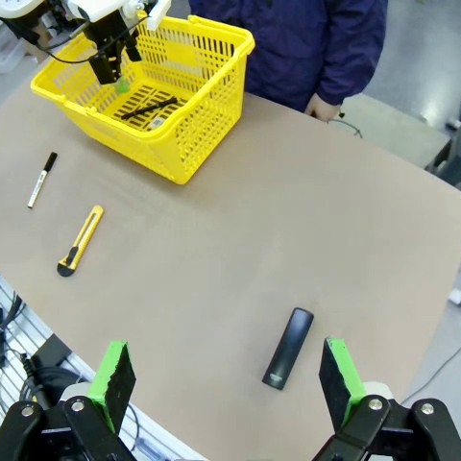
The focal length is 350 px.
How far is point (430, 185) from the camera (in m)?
0.544
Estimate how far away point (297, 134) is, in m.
0.621
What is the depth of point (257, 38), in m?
0.689
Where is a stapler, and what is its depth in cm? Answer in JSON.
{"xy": [288, 349], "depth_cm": 44.0}
